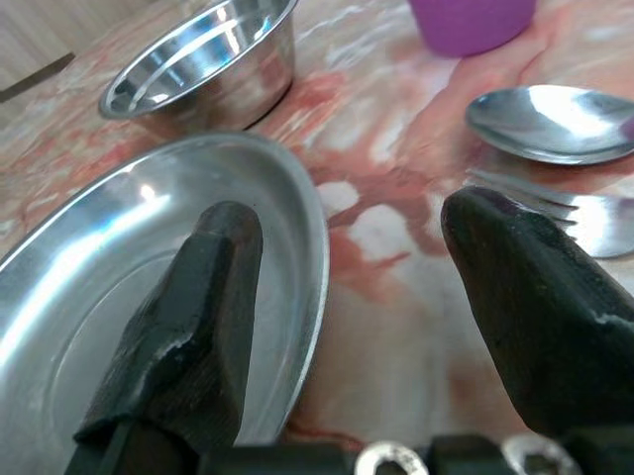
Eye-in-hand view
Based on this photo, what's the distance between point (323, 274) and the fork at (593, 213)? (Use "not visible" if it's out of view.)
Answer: 7.6 centimetres
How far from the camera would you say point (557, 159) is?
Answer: About 12.5 centimetres from the camera.
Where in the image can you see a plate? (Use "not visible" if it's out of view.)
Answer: (104, 302)
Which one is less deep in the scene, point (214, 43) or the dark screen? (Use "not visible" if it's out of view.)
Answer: not visible
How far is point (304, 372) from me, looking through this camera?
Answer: The depth is 10.3 centimetres.
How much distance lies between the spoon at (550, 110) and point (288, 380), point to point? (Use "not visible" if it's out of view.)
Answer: 13.1 centimetres or so.
